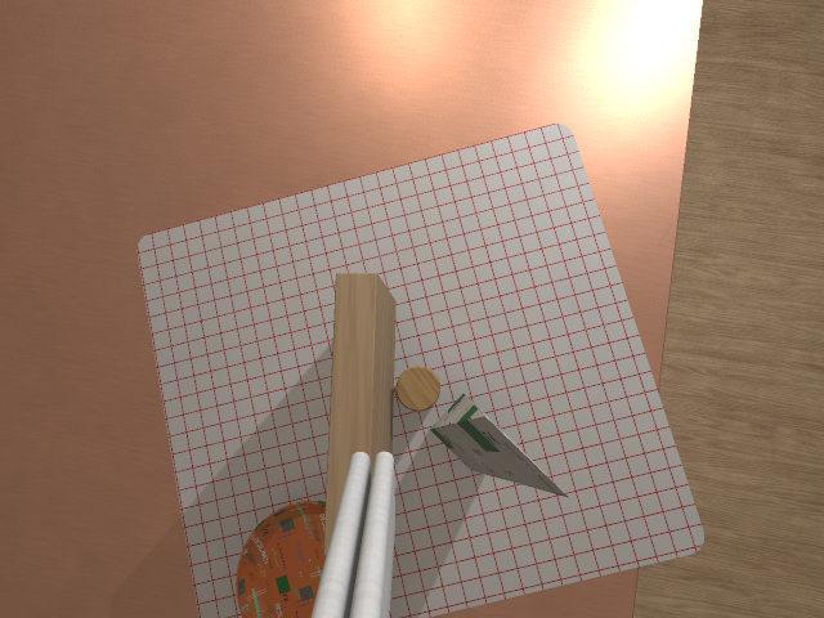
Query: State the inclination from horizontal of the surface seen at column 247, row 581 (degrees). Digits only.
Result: 43
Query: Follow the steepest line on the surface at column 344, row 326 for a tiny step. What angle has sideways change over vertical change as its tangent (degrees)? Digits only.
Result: 90
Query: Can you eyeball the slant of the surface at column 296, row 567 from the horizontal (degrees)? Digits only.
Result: 0
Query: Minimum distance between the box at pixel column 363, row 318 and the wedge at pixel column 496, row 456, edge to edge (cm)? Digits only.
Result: 3.4
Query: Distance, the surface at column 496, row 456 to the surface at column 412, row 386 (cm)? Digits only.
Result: 13.6
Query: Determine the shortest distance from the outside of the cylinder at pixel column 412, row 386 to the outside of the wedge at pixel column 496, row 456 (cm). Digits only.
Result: 1.3
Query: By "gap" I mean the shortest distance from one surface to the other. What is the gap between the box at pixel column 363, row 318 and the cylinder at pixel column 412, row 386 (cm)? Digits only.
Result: 0.5
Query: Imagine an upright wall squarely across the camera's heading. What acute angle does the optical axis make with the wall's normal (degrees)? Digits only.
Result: 82
